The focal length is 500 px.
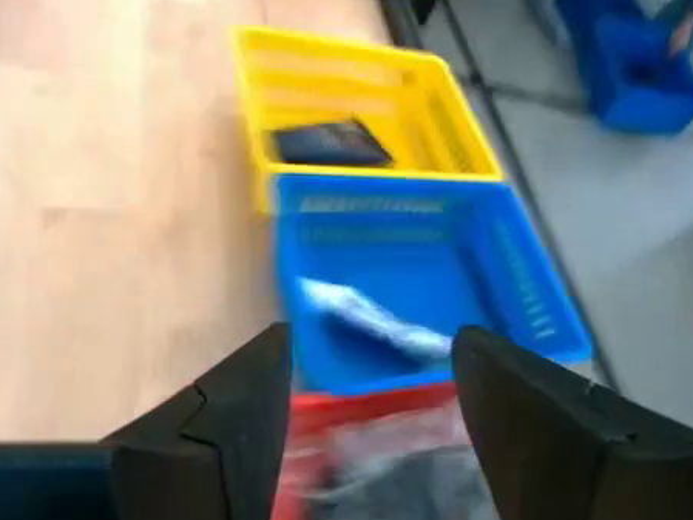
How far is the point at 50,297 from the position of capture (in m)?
0.221

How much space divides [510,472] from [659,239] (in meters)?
2.253

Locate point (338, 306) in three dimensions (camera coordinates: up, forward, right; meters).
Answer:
(-0.023, 0.250, -0.004)

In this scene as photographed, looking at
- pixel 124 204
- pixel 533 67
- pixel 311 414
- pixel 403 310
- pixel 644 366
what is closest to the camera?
pixel 311 414

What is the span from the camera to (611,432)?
0.063 metres

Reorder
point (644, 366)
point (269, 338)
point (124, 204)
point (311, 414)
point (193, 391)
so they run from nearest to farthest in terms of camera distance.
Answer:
point (193, 391) < point (269, 338) < point (311, 414) < point (124, 204) < point (644, 366)

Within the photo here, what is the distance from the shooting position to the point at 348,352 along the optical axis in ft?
0.849

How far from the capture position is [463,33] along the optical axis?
222.2 centimetres

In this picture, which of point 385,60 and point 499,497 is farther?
point 385,60

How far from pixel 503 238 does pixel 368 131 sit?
0.390 ft

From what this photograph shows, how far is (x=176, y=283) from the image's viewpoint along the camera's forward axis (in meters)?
0.249

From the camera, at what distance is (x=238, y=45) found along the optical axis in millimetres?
276

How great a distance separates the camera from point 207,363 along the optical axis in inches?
9.24

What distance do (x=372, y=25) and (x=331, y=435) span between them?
1.220 ft

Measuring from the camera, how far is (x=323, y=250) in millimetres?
291

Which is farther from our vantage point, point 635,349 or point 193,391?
point 635,349

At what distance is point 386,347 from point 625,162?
2306 millimetres

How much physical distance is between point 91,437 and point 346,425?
0.104 m

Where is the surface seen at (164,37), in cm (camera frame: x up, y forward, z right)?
(15.1, 33.5, -12.4)

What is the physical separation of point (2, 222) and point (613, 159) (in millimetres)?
2362

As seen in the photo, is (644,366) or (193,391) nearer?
(193,391)

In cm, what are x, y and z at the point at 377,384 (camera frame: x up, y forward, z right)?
(-4.8, 19.5, 1.2)

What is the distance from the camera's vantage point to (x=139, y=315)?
9.19 inches
